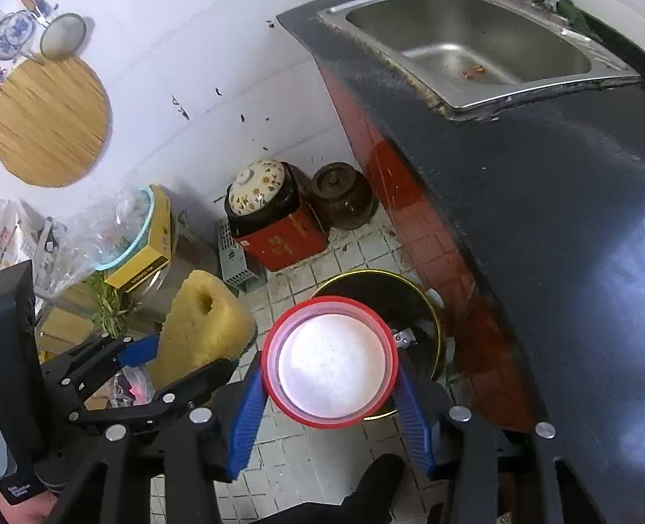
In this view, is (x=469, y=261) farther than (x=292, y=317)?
Yes

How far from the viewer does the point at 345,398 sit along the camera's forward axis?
0.325 feet

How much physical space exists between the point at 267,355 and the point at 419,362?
1.835ft

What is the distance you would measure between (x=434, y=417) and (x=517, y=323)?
12.0 cm

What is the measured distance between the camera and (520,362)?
0.149 meters

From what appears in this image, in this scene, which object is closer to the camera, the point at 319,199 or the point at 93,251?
the point at 93,251

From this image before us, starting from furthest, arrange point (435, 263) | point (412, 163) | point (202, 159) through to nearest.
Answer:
point (202, 159)
point (435, 263)
point (412, 163)

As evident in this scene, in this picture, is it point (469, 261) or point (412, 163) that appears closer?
point (469, 261)

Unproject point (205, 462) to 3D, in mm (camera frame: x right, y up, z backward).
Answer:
(-30, -49, -58)

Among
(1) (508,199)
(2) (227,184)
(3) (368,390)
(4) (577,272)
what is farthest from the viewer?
(2) (227,184)

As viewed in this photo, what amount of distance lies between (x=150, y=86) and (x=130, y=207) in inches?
14.43

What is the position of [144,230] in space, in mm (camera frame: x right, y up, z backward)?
(-521, 101, -761)

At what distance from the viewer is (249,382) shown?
0.305 feet

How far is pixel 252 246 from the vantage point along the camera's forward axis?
0.994 m

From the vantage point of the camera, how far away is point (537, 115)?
207 mm

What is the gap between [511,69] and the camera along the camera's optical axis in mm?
423

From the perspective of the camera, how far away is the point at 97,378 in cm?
14.8

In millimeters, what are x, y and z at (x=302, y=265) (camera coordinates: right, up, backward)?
(-77, -13, -1142)

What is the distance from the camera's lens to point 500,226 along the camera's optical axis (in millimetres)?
182

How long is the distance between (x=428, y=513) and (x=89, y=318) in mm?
1333

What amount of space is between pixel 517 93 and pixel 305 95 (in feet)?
2.541

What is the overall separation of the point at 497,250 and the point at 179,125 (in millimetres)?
945

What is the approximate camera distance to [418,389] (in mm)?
87
